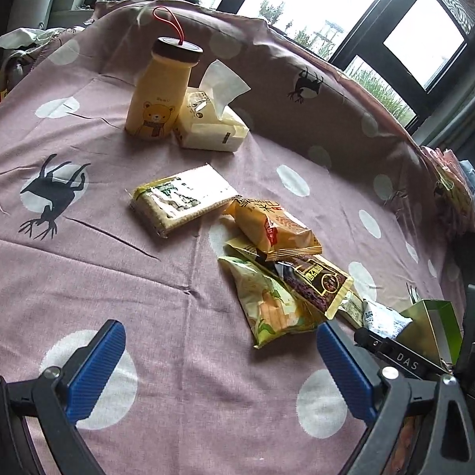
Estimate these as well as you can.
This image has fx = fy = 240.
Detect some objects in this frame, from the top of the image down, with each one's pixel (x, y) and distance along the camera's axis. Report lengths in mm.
- yellow bear bottle: [158, 96]; 235 mm
- small white packet: [205, 120]; 274 mm
- tissue pack: [197, 125]; 275 mm
- brown snack package: [275, 232]; 212 mm
- brown snack package: [313, 279]; 210 mm
- brown snack package: [350, 308]; 252 mm
- green snack bag: [271, 312]; 192 mm

